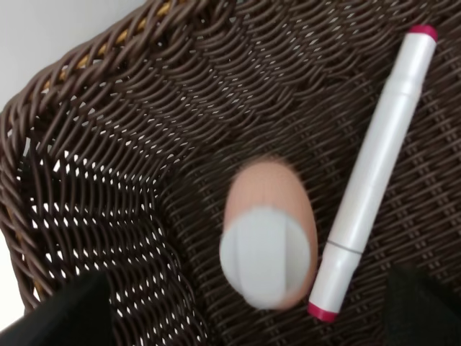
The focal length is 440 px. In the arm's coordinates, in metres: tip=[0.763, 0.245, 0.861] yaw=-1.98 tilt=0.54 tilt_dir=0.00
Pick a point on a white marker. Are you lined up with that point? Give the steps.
White marker: pixel (374, 169)
Where the gripper would land: (290, 248)
Offset right in the picture ≈ 0.044 m
Offset up in the picture ≈ 0.040 m
Picture right, in the arm's axes = (cos(yaw), sin(yaw)) = (cos(-1.98), sin(-1.98)) = (-0.398, -0.917)
Picture up, in the arm's axes = (-sin(yaw), cos(yaw)) = (0.917, -0.398)
Move = offset right × picture right + offset up × picture up = 0.044 × (-0.398, -0.917) + 0.040 × (0.917, -0.398) = (0.019, -0.056) m
Goal = tip + move = (0.763, 0.245) + (0.019, -0.056) = (0.782, 0.189) m
Distance to move = √(0.019² + (-0.056)²) = 0.059 m
Lined up (within 0.02 m)? 0.059 ≥ 0.02, so no
